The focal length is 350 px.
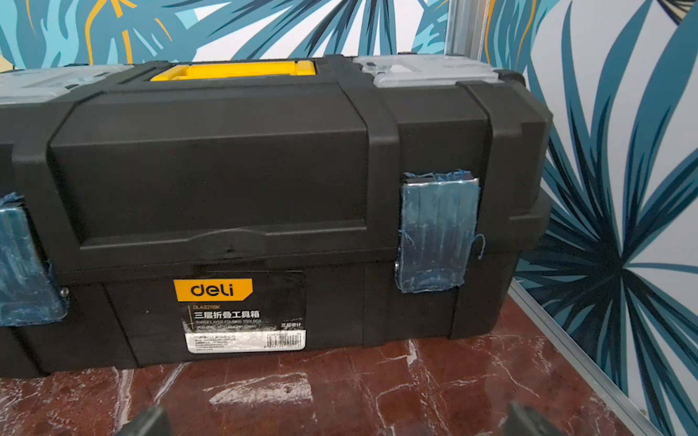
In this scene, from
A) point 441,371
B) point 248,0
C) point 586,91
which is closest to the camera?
point 441,371

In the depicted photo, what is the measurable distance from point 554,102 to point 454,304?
0.217 meters

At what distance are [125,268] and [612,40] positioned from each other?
0.383 meters

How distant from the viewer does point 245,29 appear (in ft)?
1.369

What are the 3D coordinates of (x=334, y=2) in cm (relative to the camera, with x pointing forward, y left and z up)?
(42.7, 1.9, 24.0)

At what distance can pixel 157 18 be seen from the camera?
0.392m

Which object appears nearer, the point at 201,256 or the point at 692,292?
the point at 201,256

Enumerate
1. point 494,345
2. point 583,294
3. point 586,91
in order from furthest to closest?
point 583,294 > point 586,91 > point 494,345

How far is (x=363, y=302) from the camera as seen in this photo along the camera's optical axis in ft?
0.828

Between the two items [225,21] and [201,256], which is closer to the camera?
[201,256]

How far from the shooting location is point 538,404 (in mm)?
247

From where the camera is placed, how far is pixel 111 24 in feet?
1.260

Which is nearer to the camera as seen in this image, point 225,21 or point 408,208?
point 408,208

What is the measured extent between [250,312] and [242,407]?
0.061m

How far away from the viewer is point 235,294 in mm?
235

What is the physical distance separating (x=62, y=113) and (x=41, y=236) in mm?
65

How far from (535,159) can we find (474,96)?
0.165ft

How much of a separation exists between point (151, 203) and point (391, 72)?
0.174 metres

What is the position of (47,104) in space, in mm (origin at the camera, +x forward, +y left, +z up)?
(196, 172, 60)

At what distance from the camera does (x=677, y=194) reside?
0.251m

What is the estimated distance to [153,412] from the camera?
88mm

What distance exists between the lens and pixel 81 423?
0.230 meters

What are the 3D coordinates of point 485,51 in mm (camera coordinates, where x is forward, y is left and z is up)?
(446, -168, 191)
